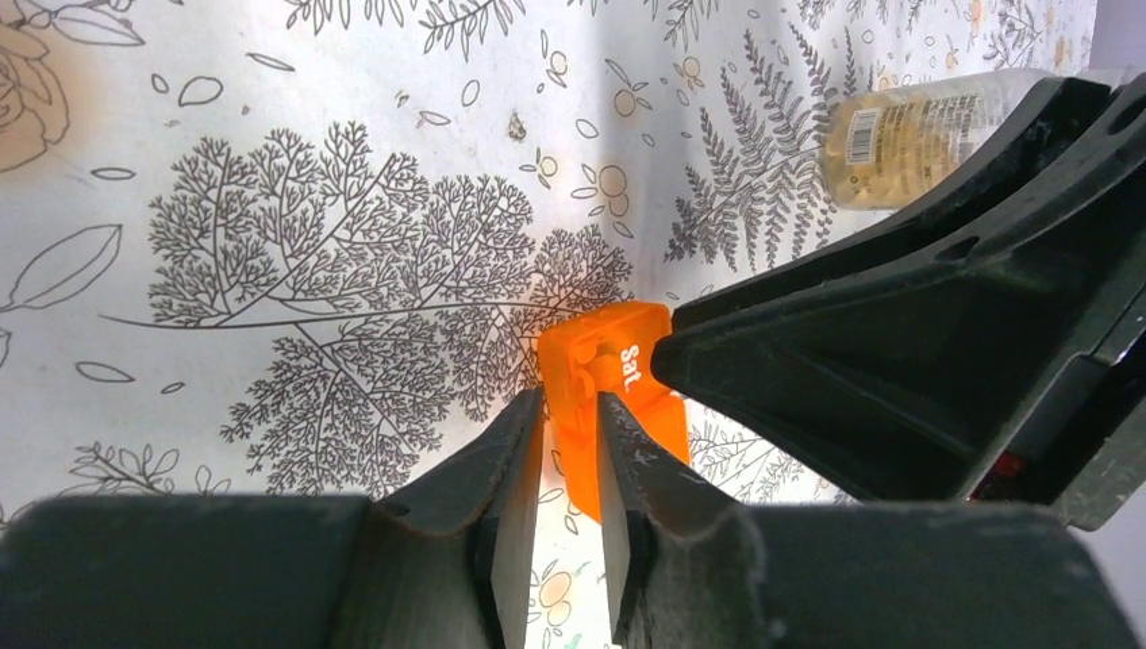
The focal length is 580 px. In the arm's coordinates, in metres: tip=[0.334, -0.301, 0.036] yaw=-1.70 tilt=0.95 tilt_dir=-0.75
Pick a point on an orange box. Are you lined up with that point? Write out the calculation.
Orange box: pixel (595, 350)
Where the gripper would land, going straight down: (513, 385)
Gap right in the picture ≈ 0.014 m
Gap up in the picture ≈ 0.011 m
Picture right, in the arm's axes = (cos(yaw), sin(yaw)) = (cos(-1.70), sin(-1.70)) = (-0.129, -0.992)
Picture up, in the arm's axes = (-sin(yaw), cos(yaw)) = (0.992, -0.129)
Move = gap right * picture right + gap up * picture up = 0.014 * (-0.129, -0.992) + 0.011 * (0.992, -0.129) = (0.009, -0.015) m
New position = tip + move = (0.334, -0.301) + (0.009, -0.015) = (0.343, -0.316) m
Length of the move = sqrt(0.009^2 + (-0.015)^2) = 0.017 m
Lined up (within 0.02 m)? 0.017 < 0.02, so yes
